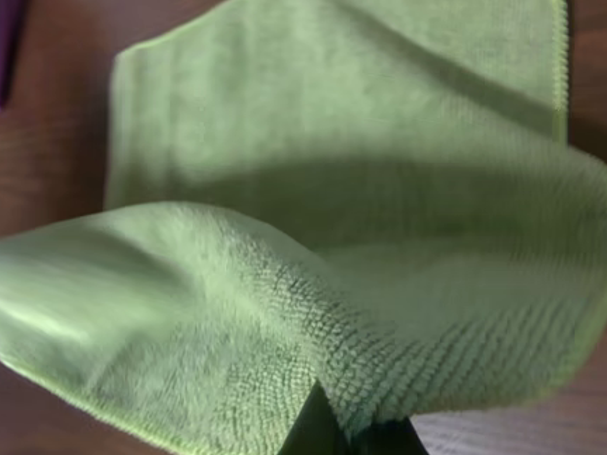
Input: How far is pixel (111,181) from where the picture was taken? Measure in centimetres. Roughly is fine. Digits only.
Output: 33
Input: Find the distance between pixel (378,80) and the camera. Measure in centimetres. Roughly is fine. Digits only.
Output: 20
Input: distance from pixel (378,80) to pixel (391,436)? Measure in centimetres. Roughly is fine. Digits only.
Output: 17
Input: So which is further, pixel (391,436) or pixel (270,21)?
Output: pixel (270,21)
Input: Compared with pixel (134,59), is pixel (432,11) farther from the camera? True or false?
Output: false
Input: For the log: distance between pixel (111,181) and pixel (134,59)? Measure in centimetres. Roughly is fine. Digits only.
Output: 9
Input: Measure pixel (270,21) to pixel (543,21), straight line. Measure in centimetres. Roughly is fine. Digits only.
Output: 14
